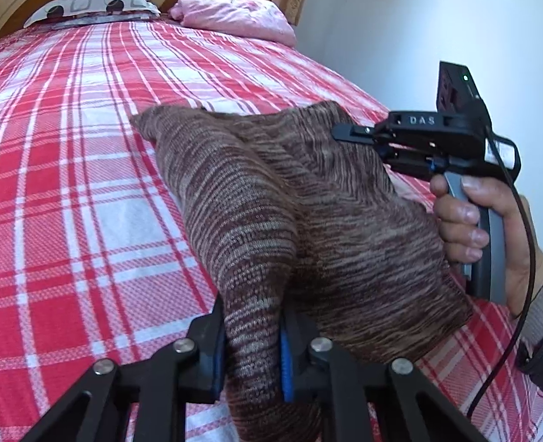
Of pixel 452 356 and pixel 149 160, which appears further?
pixel 149 160

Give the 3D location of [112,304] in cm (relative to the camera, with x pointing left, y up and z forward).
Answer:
(8.6, -4.6, 12.1)

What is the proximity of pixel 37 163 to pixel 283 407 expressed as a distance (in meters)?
0.252

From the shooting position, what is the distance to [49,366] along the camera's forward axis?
0.082 metres

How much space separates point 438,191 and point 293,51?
1.072 m

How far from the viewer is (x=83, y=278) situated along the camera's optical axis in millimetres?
122

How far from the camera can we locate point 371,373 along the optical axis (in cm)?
6.6

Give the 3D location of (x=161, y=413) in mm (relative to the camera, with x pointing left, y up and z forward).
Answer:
(24, -44, 45)

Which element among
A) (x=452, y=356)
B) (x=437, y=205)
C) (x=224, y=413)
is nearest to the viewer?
(x=224, y=413)

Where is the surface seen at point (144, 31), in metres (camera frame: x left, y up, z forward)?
(0.408, 0.638, 0.644)

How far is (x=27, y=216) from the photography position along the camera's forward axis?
0.128 m

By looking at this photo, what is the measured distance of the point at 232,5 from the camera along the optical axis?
938mm

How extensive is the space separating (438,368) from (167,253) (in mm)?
206

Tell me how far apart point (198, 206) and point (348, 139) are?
6.39 inches

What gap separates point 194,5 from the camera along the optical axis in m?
0.842

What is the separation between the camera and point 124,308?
0.123m

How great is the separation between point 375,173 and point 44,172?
0.952 feet

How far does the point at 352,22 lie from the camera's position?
158.3 cm

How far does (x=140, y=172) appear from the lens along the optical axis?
197mm

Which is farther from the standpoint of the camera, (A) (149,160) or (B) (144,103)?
(B) (144,103)

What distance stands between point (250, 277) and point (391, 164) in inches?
9.09

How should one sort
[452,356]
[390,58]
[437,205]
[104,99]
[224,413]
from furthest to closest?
1. [390,58]
2. [104,99]
3. [437,205]
4. [452,356]
5. [224,413]

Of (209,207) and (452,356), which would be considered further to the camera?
(452,356)
